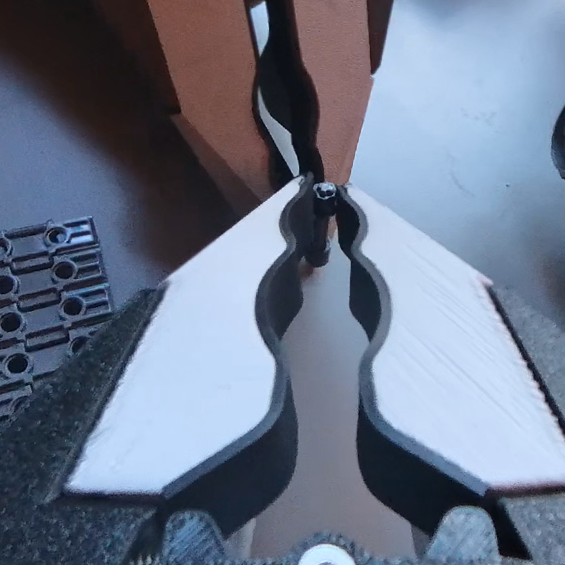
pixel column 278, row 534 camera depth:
15.5cm
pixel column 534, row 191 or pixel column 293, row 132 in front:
pixel column 293, row 132
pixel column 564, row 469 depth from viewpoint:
6.5cm
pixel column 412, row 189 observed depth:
20.9cm
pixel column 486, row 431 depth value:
7.0cm
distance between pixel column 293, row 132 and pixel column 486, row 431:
12.4cm
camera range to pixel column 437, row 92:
23.2cm
